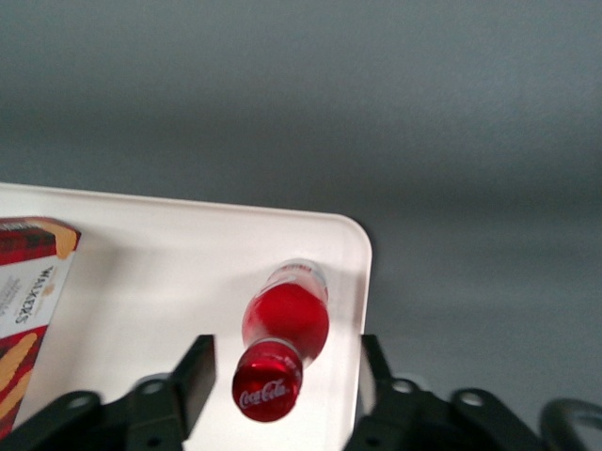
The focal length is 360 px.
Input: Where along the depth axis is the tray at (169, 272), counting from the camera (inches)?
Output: 12.5 inches.
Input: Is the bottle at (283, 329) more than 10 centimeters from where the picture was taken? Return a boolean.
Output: True
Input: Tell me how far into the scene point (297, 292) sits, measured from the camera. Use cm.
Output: 19.8 centimeters.
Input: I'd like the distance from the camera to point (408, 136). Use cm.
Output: 31.5 centimeters.
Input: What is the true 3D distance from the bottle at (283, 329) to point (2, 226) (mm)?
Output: 223 millimeters.
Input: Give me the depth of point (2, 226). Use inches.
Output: 10.0 inches.
